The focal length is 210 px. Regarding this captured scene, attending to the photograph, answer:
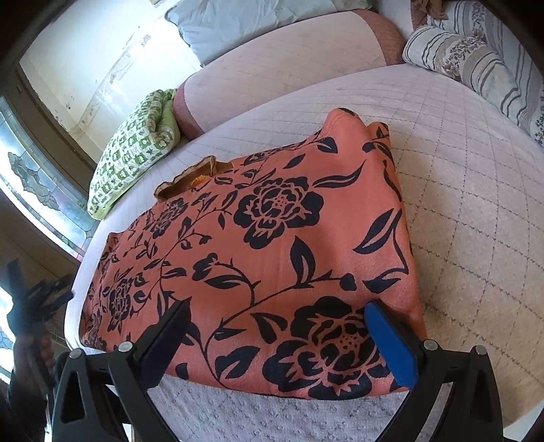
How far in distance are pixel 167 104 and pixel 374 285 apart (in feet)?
2.918

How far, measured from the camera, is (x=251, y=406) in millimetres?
131

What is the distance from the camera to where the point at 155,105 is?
0.584 m

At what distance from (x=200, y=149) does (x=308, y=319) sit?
514 millimetres

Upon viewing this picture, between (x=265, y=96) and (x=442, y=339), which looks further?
(x=265, y=96)

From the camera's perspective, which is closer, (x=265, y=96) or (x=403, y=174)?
(x=403, y=174)

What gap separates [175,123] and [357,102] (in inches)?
24.30

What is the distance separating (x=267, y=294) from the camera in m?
0.132

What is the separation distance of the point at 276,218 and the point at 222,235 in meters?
0.056

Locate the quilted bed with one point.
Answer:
(476, 211)

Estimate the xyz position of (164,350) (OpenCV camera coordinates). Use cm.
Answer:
(-5.3, 5.3, 7.8)

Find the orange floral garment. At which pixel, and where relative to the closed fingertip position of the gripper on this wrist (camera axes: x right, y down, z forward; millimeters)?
(272, 258), offset (-3, -22, 17)

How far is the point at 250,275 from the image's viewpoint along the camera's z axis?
5.77 inches

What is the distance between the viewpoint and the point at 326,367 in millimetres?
95

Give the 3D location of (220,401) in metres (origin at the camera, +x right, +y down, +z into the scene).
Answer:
(-0.050, 0.147, 0.141)

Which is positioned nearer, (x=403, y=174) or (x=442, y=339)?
(x=442, y=339)

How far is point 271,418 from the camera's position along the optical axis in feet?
0.394

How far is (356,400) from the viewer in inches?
4.14

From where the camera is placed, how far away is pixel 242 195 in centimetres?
20.9
